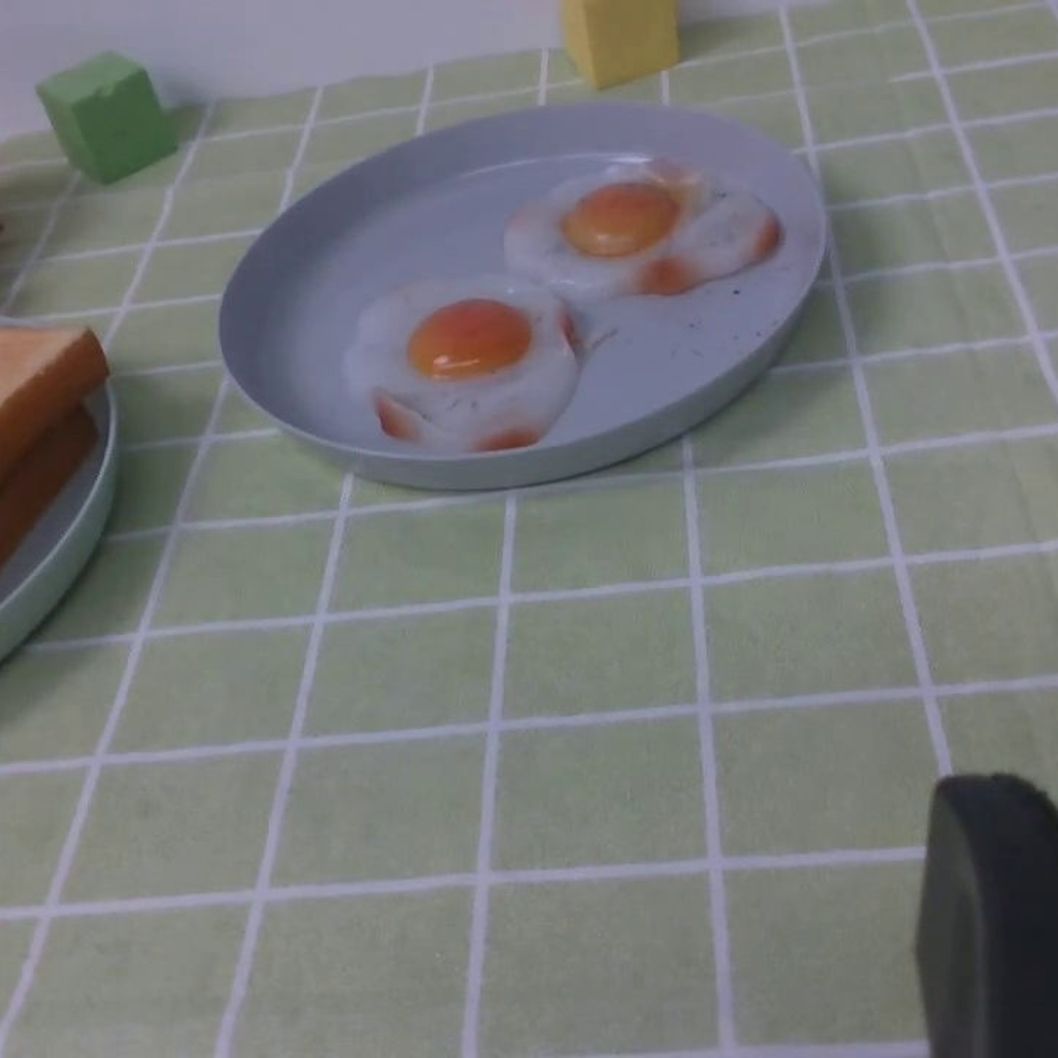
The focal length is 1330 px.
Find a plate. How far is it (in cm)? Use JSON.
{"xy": [396, 225], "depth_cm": 46.6}
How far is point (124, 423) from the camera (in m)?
0.417
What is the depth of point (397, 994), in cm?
25.9
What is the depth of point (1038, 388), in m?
0.348
